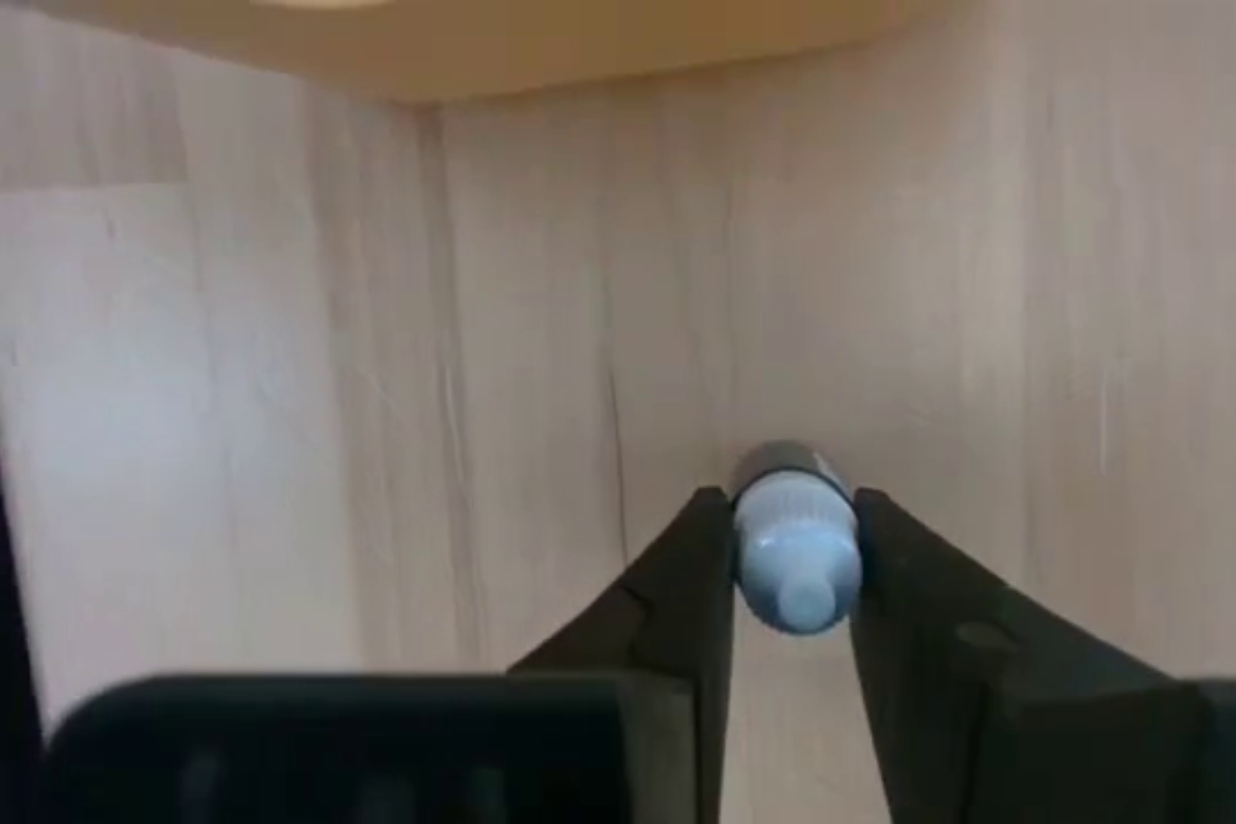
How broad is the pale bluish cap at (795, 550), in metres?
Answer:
0.014 metres
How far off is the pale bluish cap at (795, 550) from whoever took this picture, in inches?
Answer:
3.2 inches
